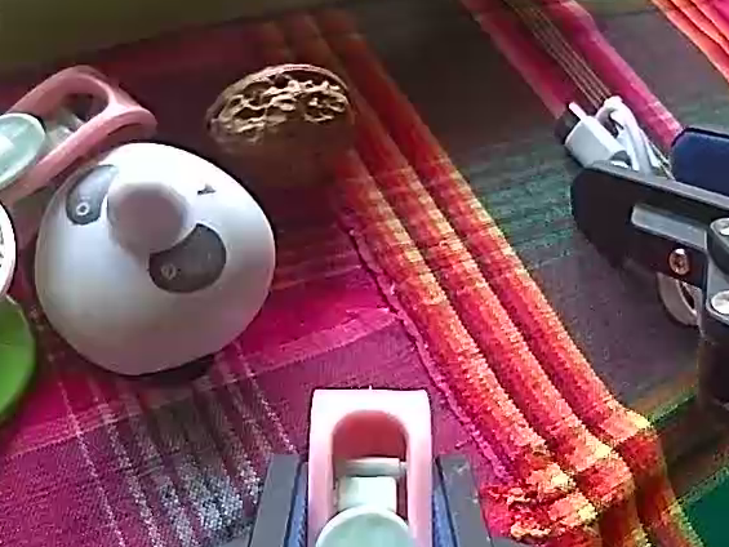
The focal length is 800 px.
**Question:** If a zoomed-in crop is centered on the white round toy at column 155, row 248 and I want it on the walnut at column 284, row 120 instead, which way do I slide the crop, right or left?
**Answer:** right

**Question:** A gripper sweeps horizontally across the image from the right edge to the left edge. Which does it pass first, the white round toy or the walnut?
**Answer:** the walnut

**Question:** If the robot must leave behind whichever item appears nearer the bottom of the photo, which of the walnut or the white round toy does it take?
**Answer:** the walnut

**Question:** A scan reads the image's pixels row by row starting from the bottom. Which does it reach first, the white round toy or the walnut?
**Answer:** the white round toy

